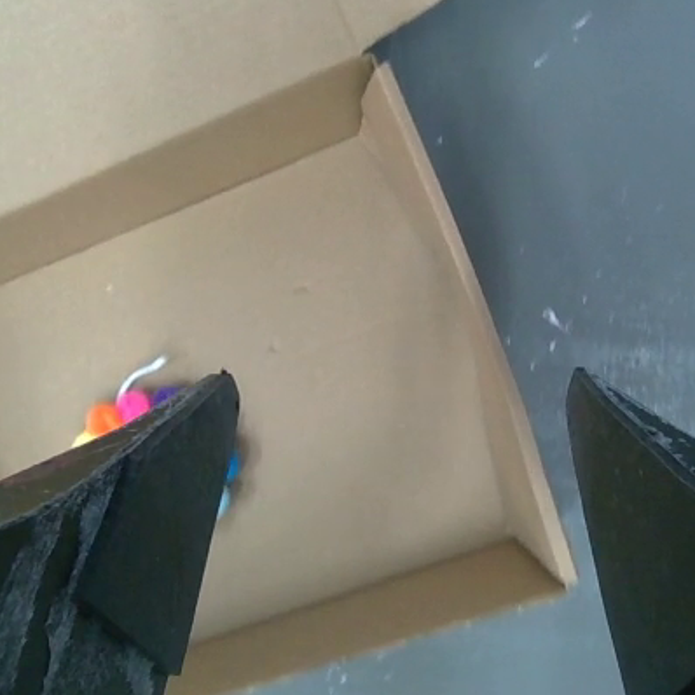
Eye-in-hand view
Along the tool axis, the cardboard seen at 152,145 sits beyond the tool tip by 4 inches.
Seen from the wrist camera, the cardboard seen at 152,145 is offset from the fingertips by 3 inches to the left.
